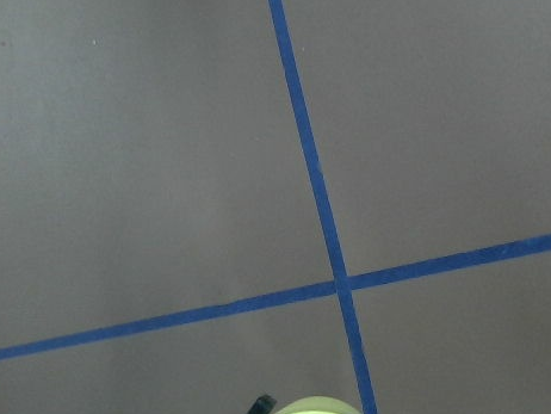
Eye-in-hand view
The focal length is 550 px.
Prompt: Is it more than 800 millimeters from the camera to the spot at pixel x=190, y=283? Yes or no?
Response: No.

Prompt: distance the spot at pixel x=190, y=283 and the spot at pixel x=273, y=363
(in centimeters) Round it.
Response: 9 centimeters.

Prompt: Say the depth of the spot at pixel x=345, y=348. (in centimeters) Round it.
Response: 38 centimeters.

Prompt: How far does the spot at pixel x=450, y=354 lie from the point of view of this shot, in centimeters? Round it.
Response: 34 centimeters.

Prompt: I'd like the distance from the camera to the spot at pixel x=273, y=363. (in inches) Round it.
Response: 16 inches.

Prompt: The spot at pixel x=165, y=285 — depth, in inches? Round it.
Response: 18 inches.

